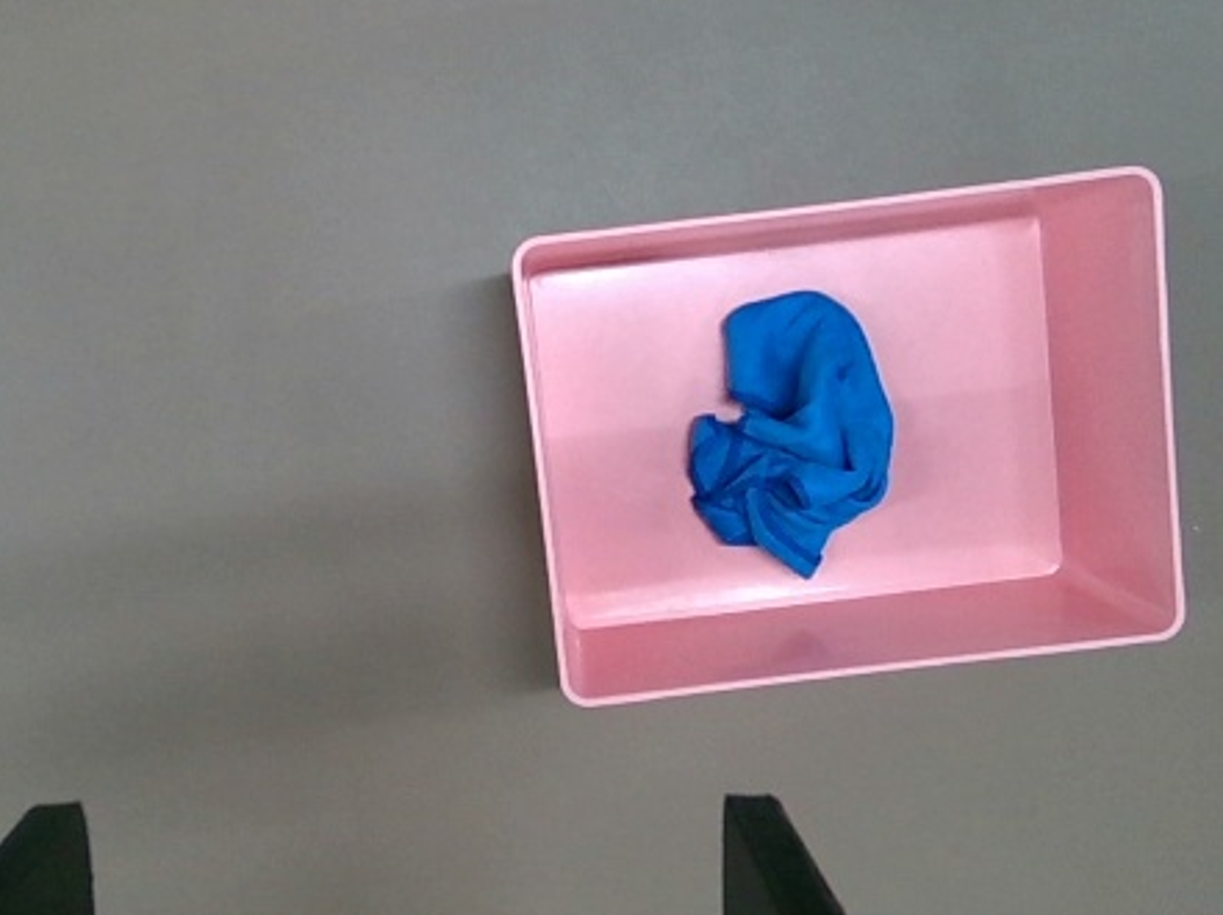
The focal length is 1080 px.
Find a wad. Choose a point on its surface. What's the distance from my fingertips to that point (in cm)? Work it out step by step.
Where the fingertips would meet: pixel (407, 819), depth ≈ 16.4 cm
Wad: pixel (791, 433), depth ≈ 59.8 cm
Forward = object depth - fingertip depth = 59.8 - 16.4 = 43.4 cm
Right of the fingertips ≈ 18.6 cm
Down from the fingertips ≈ -5.7 cm
Distance = sqrt(forward^2 + right^2 + down^2) = sqrt(43.4^2 + 18.6^2 + (-5.7)^2) = 47.6 cm
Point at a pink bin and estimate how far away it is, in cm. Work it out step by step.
Position in the image: (1110, 619)
Edges: (540, 474), (1168, 401)
Apparent size = sqrt((1168 - 540)^2 + (474 - 401)^2) = 632 px
Physical size ≈ 33.8 cm
Depth = focal length * physical size / apparent size = 1080 * 33.8 / 632 = 57.8 cm
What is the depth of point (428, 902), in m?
0.67
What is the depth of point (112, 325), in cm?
63.7
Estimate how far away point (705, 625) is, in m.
0.64
